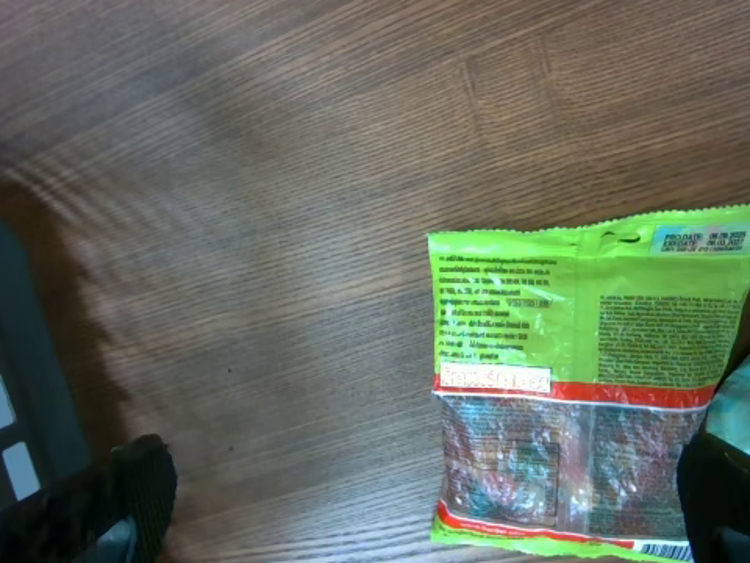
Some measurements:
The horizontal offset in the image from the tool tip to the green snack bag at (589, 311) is 0.069m right.
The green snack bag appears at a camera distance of 0.218m.
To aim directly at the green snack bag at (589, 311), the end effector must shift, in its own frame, down.
